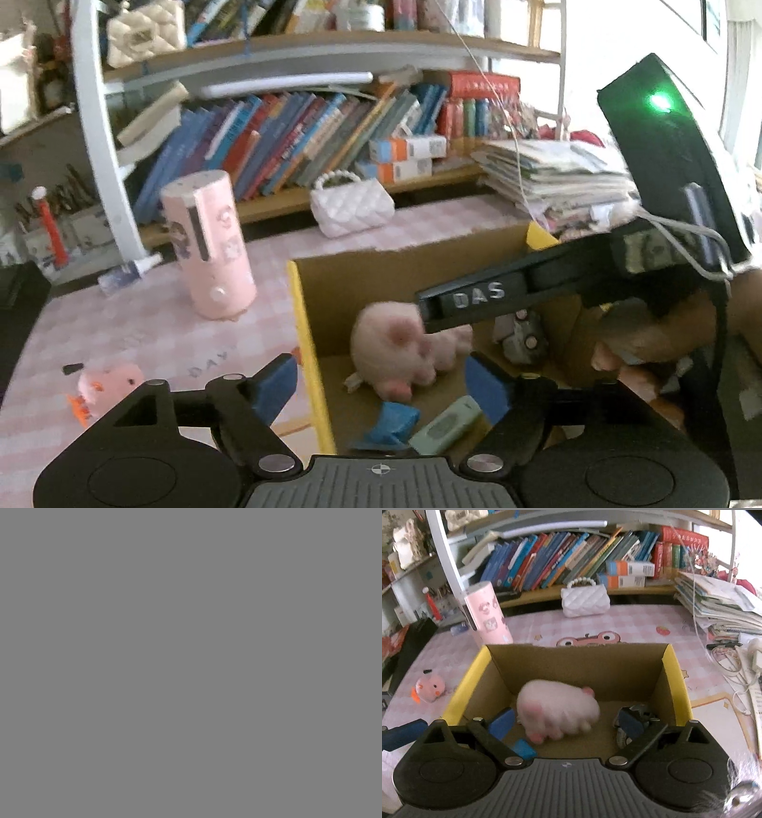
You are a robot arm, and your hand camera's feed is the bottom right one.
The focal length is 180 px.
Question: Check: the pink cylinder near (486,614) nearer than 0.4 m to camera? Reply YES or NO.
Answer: YES

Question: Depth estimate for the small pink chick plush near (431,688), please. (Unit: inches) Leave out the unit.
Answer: 12

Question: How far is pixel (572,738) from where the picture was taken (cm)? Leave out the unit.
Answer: 23

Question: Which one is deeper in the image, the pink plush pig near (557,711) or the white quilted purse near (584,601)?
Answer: white quilted purse

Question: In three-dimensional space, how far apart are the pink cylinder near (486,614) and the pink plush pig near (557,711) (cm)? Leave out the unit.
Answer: 25

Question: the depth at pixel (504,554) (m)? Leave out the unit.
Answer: 0.46

